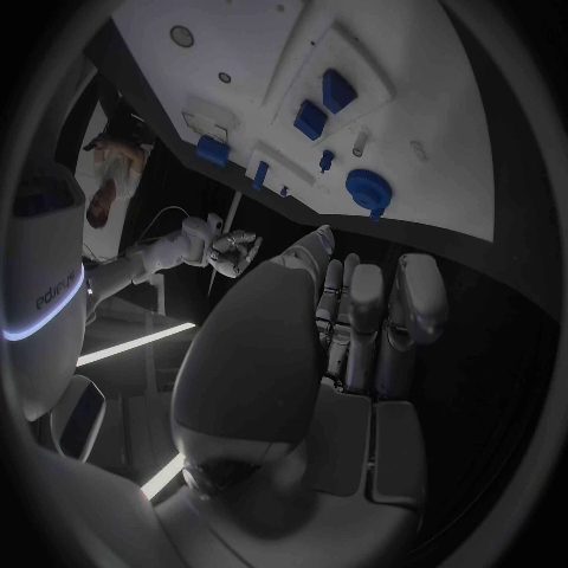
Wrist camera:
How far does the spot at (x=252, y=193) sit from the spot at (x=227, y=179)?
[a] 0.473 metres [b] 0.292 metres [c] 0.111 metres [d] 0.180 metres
[c]
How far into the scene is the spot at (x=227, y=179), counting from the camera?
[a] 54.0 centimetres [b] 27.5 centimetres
[a]
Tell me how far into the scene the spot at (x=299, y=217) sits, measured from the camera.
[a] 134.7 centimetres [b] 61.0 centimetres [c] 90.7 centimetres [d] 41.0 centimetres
[b]
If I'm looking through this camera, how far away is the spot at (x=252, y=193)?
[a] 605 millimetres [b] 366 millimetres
[a]
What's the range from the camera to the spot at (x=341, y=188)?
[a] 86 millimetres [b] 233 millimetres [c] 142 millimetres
[b]
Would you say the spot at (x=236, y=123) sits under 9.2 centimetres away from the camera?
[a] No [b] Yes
[a]
